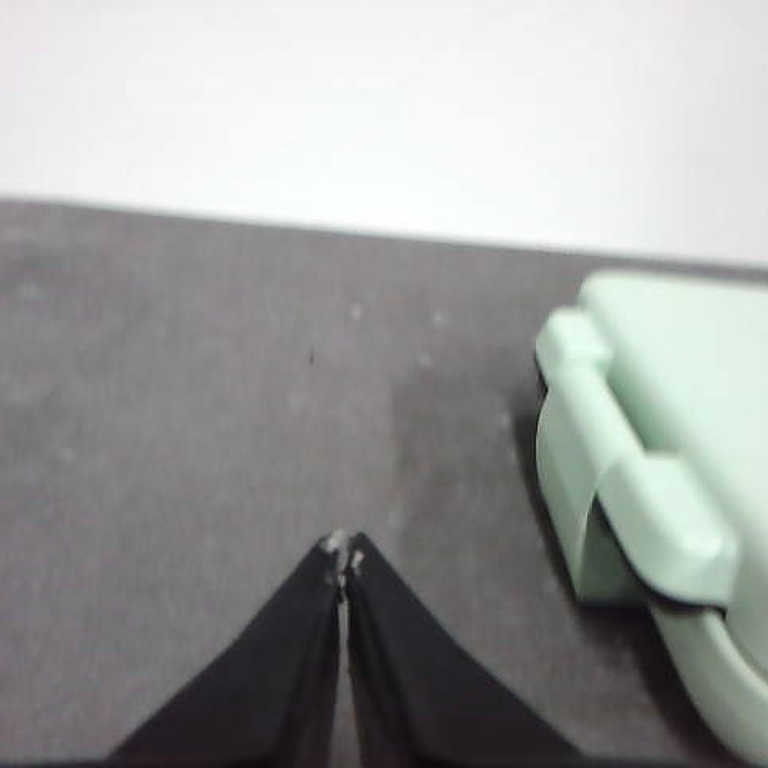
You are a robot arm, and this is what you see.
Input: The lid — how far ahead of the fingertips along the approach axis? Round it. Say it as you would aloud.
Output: Fourteen centimetres
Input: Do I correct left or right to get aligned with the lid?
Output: Right
